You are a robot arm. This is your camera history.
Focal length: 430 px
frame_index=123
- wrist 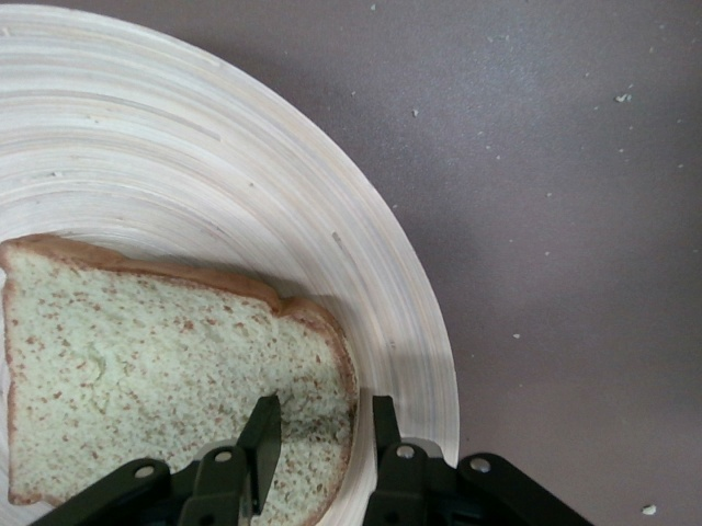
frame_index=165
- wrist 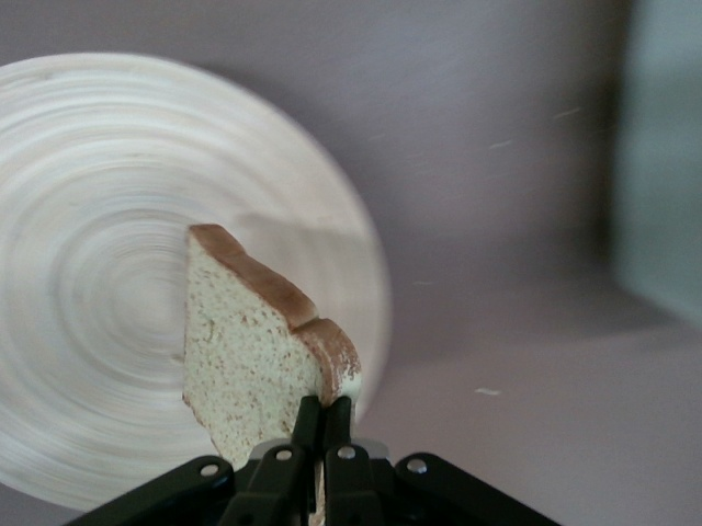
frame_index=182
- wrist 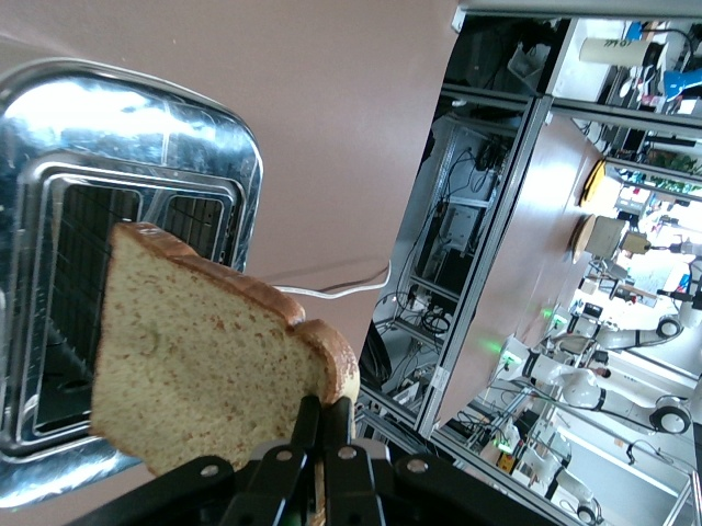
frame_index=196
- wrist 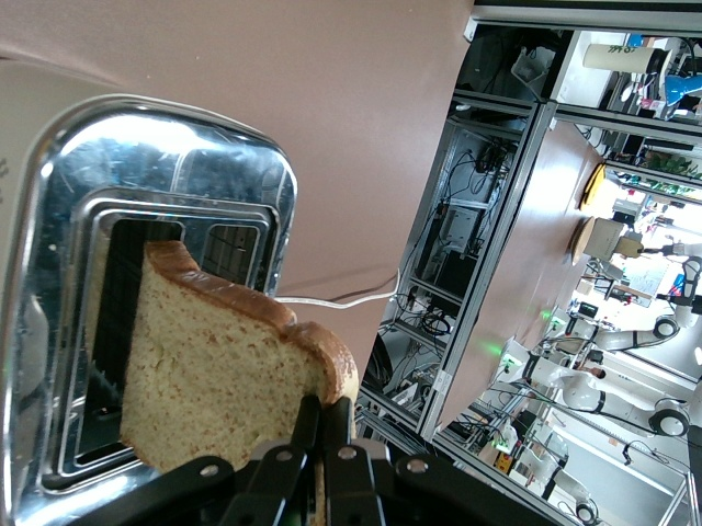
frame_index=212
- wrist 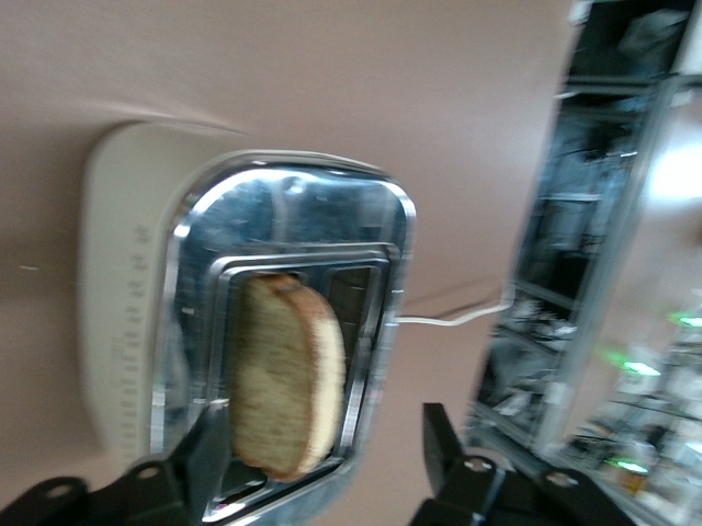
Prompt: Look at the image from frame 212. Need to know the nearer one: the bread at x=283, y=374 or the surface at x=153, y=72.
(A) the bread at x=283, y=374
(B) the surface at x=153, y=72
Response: (A)

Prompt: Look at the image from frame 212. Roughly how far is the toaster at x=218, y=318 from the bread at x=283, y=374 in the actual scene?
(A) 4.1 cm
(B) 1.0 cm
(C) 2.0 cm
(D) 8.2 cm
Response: (A)

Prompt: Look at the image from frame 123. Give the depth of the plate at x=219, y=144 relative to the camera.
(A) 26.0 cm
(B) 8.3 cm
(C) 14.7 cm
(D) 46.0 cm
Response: (C)

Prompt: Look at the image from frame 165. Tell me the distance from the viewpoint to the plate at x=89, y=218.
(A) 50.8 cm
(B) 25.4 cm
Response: (B)

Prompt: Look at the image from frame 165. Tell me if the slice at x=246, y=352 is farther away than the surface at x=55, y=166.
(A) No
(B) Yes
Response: (A)

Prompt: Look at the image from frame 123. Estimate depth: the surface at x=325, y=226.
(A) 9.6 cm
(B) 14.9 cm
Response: (B)

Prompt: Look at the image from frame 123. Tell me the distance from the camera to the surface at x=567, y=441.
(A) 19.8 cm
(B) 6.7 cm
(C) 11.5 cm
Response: (A)

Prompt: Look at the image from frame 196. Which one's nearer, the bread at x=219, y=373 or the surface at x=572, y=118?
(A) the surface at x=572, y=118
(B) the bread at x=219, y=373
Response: (B)

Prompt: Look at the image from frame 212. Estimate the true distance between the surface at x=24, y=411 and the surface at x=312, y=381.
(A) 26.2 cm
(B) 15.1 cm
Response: (A)

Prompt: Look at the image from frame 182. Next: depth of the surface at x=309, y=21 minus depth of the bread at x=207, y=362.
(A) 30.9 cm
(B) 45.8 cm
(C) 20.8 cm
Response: (A)

